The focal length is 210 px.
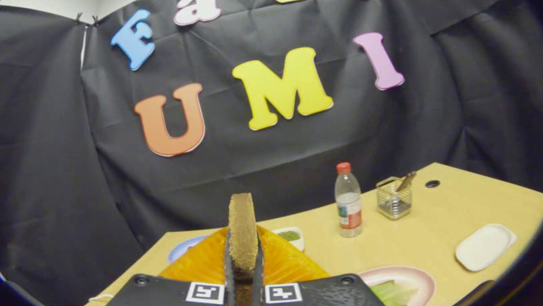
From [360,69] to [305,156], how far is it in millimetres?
502

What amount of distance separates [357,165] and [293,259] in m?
0.866

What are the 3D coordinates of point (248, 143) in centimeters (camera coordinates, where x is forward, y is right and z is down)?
(85.7, -9.2, -4.5)

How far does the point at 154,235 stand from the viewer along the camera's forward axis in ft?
2.727

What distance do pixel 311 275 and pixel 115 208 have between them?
3.317ft

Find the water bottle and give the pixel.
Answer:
(349, 209)

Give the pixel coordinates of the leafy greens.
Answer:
(394, 295)

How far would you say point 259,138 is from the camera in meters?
0.860

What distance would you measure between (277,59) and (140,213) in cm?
100.5

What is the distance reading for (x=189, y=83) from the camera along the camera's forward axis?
0.816m

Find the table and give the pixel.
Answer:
(452, 207)

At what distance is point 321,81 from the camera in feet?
2.754

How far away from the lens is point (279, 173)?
870 millimetres

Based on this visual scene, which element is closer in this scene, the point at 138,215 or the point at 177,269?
the point at 177,269

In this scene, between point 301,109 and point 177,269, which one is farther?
point 301,109

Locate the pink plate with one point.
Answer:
[418, 281]

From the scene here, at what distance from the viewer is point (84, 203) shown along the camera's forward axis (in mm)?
606

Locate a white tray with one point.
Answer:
(485, 248)

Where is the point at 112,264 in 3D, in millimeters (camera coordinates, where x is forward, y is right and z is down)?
(602, -657, 594)

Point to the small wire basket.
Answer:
[394, 198]

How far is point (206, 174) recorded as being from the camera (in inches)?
33.52

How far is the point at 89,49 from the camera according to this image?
2.327ft

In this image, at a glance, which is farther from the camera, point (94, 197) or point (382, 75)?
point (382, 75)
